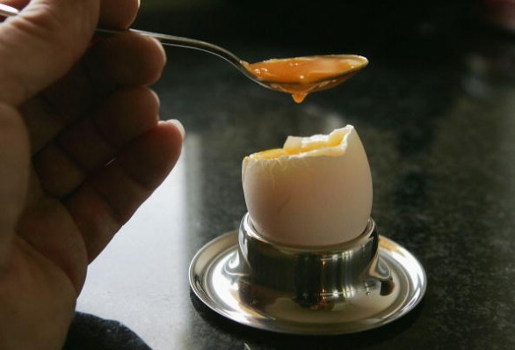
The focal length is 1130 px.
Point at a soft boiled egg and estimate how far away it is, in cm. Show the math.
Pixel: (309, 190)
Edge pixels: (247, 206), (370, 174)
Span in pixels = √((370 − 247)² + (206 − 174)²) = 127 px
Physical span ≈ 4.4 cm
Distance from the camera = focal length × physical span / span in pixels = 1130 × 4.4 / 127 = 39.1 cm
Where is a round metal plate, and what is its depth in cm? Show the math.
Pixel: (290, 310)
Edge pixels: (192, 288), (420, 298)
Span in pixels = √((420 − 192)² + (298 − 288)²) = 228 px
Physical span ≈ 8.2 cm
Distance from the camera = focal length × physical span / span in pixels = 1130 × 8.2 / 228 = 40.6 cm
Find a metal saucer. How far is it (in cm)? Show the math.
Pixel: (308, 282)
Edge pixels: (190, 277), (425, 288)
Span in pixels = √((425 − 190)² + (288 − 277)²) = 235 px
Physical span ≈ 8.4 cm
Distance from the camera = focal length × physical span / span in pixels = 1130 × 8.4 / 235 = 40.4 cm
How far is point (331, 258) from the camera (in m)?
0.40
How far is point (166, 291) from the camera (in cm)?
42.1
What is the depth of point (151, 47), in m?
0.42
